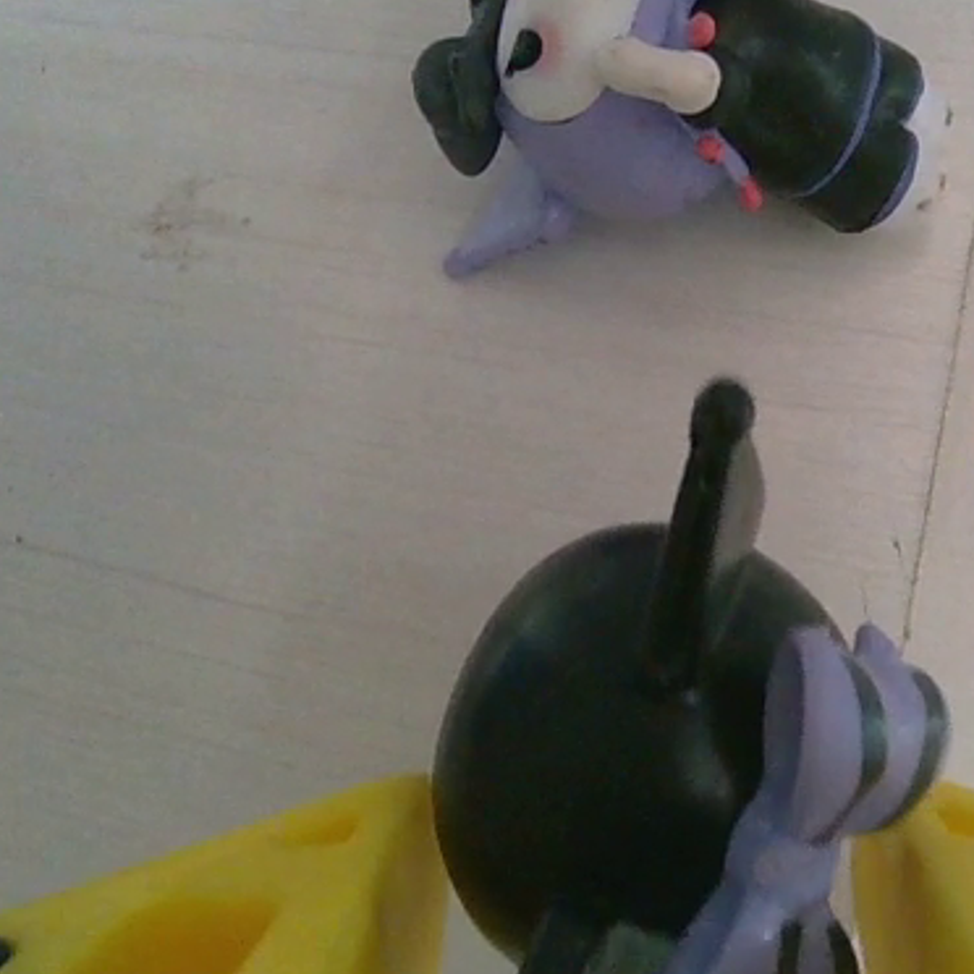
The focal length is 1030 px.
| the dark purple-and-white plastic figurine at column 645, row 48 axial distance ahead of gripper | 4 centimeters. |
